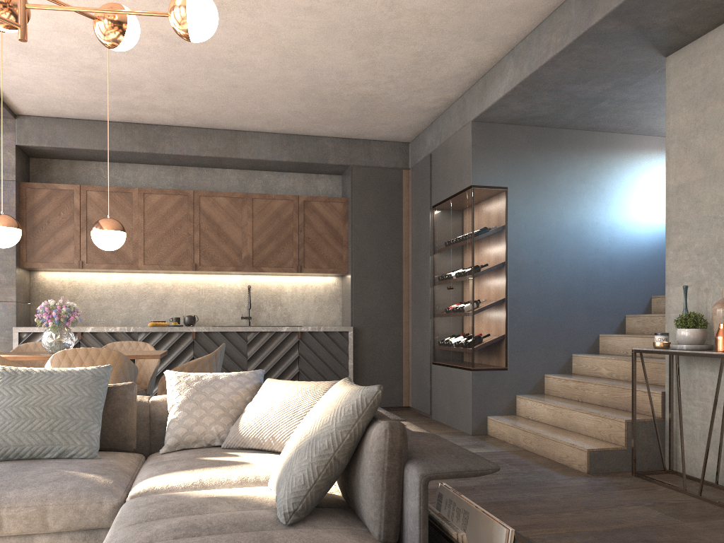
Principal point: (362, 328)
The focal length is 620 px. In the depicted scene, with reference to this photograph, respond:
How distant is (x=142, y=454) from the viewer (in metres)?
3.15

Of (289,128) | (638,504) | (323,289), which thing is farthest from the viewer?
(323,289)

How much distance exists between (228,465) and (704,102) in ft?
11.6

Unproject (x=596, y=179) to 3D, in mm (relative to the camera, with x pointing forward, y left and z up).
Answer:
(5760, -2162, 1379)

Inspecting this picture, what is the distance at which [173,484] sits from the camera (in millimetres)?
2427

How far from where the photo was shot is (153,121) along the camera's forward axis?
640cm

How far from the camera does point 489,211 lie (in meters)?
5.51

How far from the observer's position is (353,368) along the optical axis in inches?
274

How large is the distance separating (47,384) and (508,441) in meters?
3.55

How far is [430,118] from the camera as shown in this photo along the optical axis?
630cm

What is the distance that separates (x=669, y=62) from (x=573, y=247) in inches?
73.6

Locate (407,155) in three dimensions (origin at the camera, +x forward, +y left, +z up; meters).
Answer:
(7.12, -0.52, 1.97)

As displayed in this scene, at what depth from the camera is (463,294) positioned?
5.67m

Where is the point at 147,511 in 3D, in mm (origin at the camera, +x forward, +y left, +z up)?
(2022, 695, -592)

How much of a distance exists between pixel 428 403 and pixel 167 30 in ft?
13.5

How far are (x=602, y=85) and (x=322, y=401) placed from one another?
3.79 meters

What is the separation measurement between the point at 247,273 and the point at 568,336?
11.7 feet

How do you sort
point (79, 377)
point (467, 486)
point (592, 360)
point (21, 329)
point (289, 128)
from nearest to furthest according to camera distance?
point (79, 377)
point (467, 486)
point (592, 360)
point (21, 329)
point (289, 128)

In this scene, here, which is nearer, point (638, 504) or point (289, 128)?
point (638, 504)

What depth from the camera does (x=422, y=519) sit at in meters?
1.70

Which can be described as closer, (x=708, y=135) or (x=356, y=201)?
(x=708, y=135)

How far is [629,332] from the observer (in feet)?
19.0

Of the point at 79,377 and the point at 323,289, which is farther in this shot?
the point at 323,289
